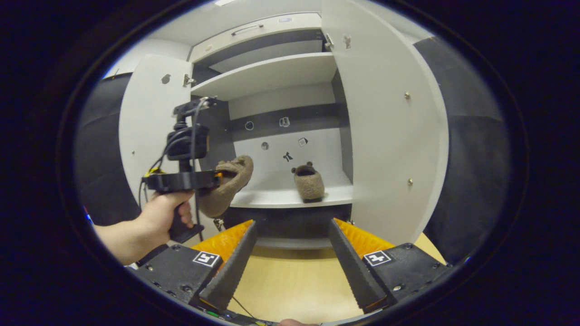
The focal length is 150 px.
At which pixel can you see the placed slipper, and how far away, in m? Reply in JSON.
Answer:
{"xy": [309, 183], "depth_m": 0.357}

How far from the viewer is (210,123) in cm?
50.2

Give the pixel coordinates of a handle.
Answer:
[246,30]

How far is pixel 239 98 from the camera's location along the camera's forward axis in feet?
2.09

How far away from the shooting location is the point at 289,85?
22.10 inches

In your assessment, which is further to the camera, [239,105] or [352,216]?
[239,105]

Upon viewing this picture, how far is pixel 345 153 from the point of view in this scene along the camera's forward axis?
533mm

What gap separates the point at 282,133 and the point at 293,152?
0.11 m

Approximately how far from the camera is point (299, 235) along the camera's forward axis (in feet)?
1.58

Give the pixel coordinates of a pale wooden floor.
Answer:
[290,290]

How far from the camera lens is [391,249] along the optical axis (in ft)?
0.21

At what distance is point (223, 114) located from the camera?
60.0 centimetres

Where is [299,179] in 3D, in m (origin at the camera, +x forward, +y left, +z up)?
(0.371, -0.023, -0.039)

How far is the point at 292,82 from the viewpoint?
1.679 feet

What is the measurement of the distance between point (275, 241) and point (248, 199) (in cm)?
20.5

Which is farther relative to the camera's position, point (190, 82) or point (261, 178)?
point (261, 178)

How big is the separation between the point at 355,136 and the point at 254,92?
533mm

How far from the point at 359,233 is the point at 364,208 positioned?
20.4 cm

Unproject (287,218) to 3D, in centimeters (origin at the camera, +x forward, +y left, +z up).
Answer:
(60.8, 1.7, -26.3)
